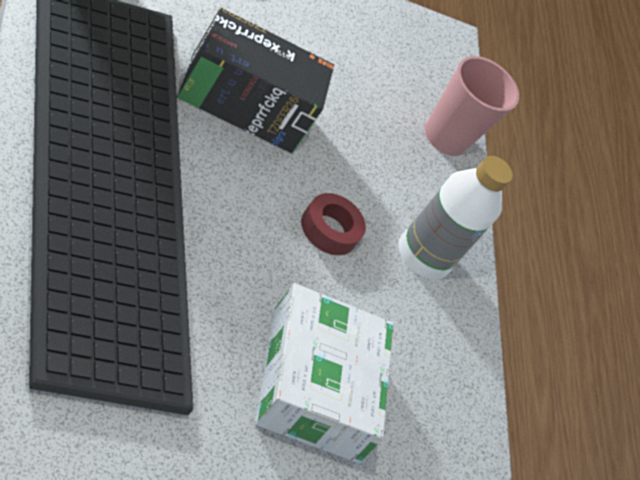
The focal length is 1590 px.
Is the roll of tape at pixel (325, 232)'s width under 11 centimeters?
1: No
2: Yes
2: Yes
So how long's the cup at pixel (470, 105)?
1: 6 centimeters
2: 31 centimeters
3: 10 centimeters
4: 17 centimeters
3: 10 centimeters
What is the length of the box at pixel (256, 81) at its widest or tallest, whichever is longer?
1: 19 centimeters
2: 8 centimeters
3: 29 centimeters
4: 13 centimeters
4: 13 centimeters
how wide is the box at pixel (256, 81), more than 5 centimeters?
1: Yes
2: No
1: Yes
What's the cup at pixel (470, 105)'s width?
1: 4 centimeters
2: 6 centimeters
2: 6 centimeters
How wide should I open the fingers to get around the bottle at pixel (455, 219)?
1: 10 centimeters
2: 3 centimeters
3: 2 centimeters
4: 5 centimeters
4: 5 centimeters
